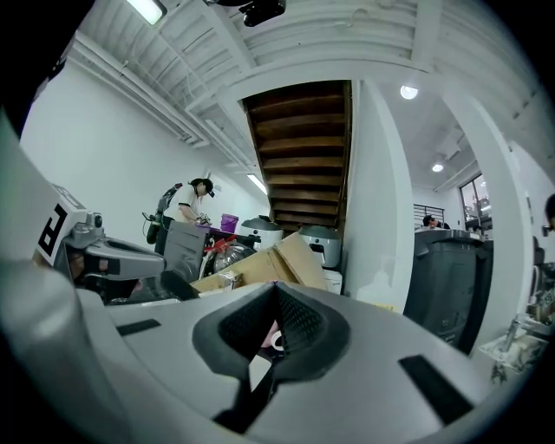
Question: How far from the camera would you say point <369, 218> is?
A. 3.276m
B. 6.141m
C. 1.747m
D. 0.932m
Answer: D

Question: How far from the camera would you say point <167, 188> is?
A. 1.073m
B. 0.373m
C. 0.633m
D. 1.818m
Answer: D

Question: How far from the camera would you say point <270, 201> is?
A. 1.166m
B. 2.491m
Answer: B

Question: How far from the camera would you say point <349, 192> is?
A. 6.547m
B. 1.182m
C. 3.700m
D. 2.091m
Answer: D

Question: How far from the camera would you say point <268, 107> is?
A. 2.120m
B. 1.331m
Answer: B

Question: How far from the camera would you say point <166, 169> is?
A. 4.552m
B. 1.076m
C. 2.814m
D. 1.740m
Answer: D

